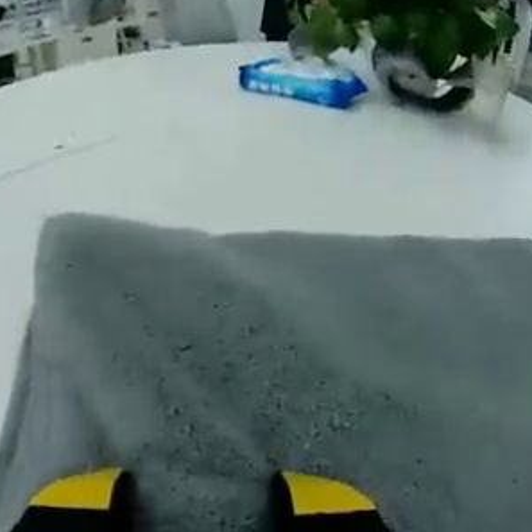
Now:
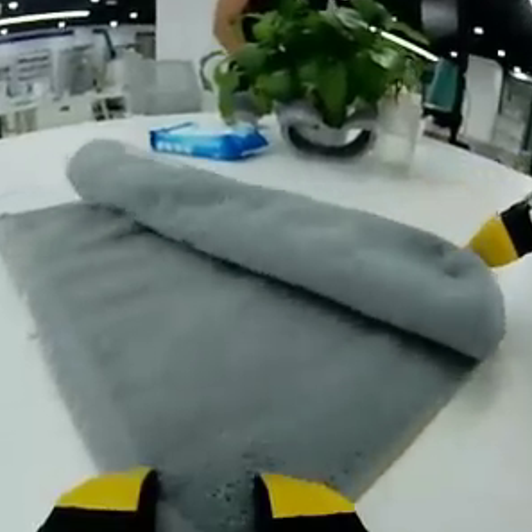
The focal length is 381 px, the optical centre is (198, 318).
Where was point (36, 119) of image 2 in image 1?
[58, 52]
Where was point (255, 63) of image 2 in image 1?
[354, 5]
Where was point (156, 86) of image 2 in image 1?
[181, 12]
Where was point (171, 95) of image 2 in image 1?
[201, 21]
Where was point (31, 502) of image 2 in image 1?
out of view
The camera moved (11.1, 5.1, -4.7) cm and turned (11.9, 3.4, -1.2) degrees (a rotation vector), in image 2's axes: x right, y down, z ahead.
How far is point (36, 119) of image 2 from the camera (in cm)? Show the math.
In image 1: (58, 52)
Lens distortion: too large to triangulate
Depth ≈ 217.7 cm
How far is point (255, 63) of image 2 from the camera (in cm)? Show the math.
In image 1: (354, 5)
Lens distortion: too large to triangulate
Depth ≈ 51.2 cm
